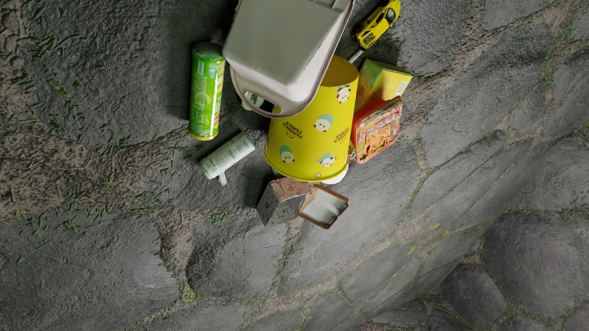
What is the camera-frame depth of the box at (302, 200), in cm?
136.5
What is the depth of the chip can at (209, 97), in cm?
92.9
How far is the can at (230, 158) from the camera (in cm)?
110.9
